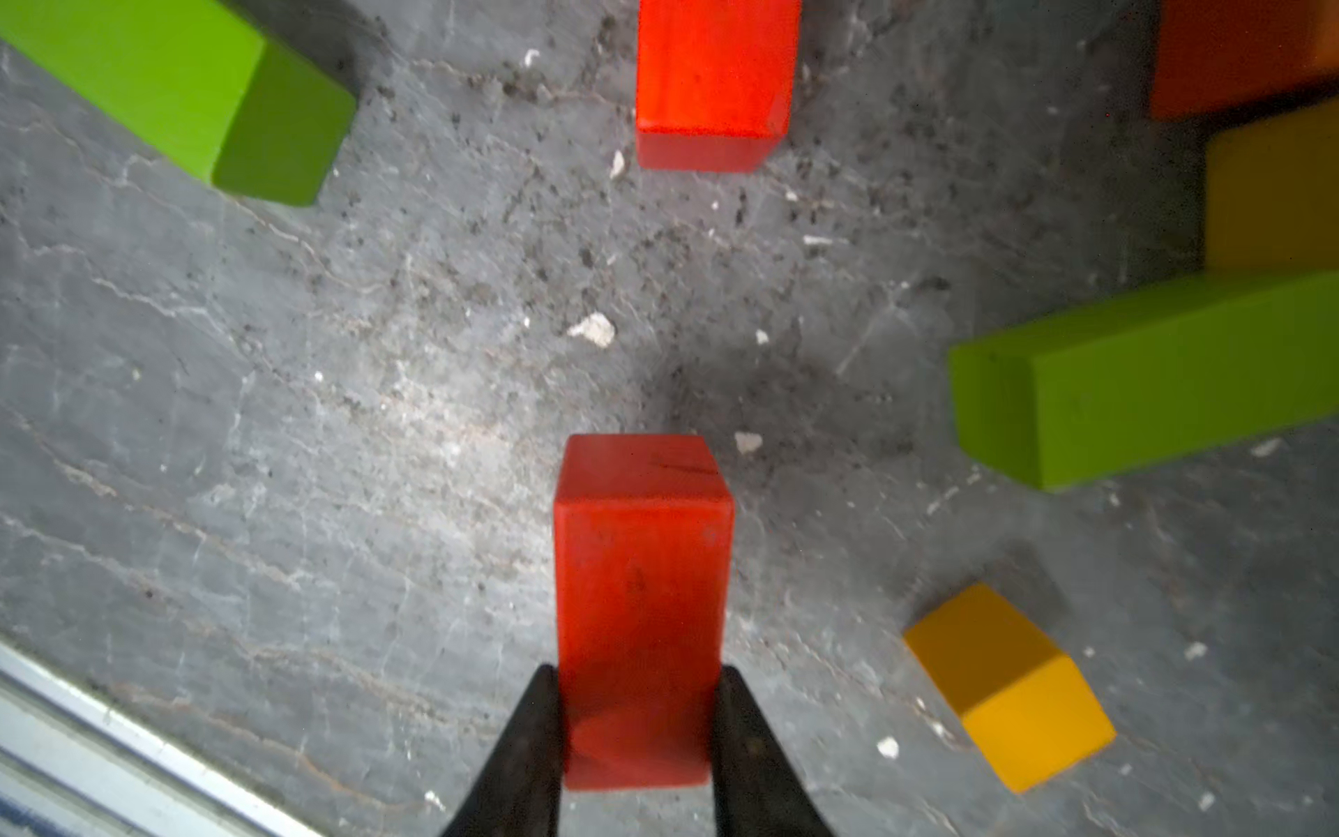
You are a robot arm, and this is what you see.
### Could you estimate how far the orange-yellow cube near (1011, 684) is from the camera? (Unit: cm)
roughly 11.5 cm

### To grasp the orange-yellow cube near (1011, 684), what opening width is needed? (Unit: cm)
roughly 2.8 cm

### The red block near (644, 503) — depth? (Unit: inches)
roughly 2.9 in

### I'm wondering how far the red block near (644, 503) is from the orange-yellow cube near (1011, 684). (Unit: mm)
roughly 110 mm

